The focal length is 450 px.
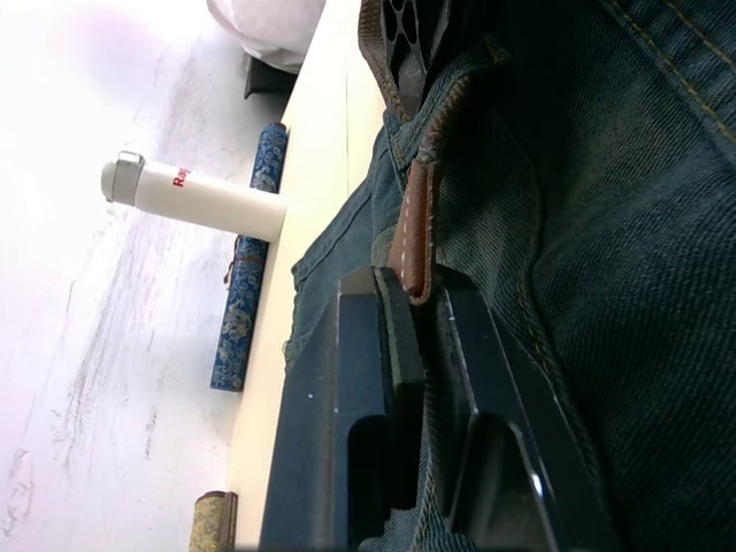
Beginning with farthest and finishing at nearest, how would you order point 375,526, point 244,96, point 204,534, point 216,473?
point 244,96, point 216,473, point 204,534, point 375,526

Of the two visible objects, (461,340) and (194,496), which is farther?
(194,496)

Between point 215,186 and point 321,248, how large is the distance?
265mm

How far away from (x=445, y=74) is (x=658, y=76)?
0.05 meters

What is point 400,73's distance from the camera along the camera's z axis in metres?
0.14

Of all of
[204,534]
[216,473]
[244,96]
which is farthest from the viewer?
[244,96]

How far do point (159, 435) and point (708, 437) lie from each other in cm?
61.5

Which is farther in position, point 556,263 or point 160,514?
point 160,514

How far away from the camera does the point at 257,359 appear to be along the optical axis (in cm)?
54.4

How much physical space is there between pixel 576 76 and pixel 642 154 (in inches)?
1.25

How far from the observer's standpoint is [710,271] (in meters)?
0.07

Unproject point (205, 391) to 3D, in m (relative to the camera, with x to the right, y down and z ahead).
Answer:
(-0.217, 0.160, 0.613)

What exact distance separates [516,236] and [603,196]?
0.87 inches

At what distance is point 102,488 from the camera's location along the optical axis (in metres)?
0.51

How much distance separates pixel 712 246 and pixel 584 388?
3.2 centimetres

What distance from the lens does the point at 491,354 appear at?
0.07 meters

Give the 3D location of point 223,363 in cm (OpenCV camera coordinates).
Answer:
(-18.2, 11.6, 58.2)

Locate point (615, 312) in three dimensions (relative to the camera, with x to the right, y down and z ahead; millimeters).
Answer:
(45, 7, 79)

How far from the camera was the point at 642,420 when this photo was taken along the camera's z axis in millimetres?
72

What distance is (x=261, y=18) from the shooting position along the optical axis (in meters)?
0.80

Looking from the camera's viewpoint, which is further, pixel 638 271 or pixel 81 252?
pixel 81 252

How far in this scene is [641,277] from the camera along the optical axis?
0.08 m

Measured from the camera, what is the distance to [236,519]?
0.46m
